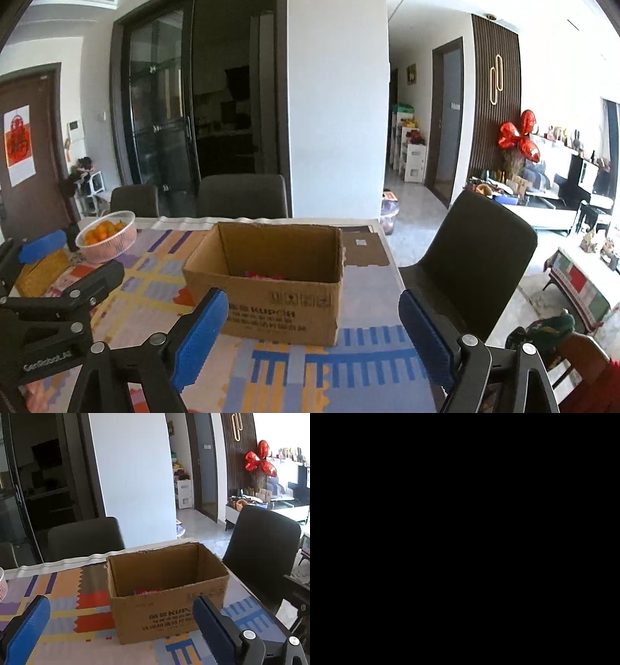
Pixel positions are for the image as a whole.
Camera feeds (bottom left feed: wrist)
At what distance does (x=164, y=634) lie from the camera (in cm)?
35.7

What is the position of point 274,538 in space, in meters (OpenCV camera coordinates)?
(0.541, -0.006, 0.693)

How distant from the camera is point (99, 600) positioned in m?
0.485

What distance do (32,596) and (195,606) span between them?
59.4 cm

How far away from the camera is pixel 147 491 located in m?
1.449

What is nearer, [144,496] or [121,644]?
[121,644]

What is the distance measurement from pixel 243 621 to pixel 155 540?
1.292 meters

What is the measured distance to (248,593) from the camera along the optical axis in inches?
18.37

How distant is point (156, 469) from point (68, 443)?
79.0cm

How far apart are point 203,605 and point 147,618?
248 millimetres

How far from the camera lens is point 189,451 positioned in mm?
3312

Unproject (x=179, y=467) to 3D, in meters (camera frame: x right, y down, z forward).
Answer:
(0.581, -1.555, 3.786)

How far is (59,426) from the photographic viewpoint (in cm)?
124.0

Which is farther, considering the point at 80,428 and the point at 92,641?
the point at 80,428

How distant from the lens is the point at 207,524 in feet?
9.737

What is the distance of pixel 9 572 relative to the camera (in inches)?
24.60

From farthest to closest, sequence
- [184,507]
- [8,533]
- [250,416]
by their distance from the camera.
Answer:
[184,507], [250,416], [8,533]
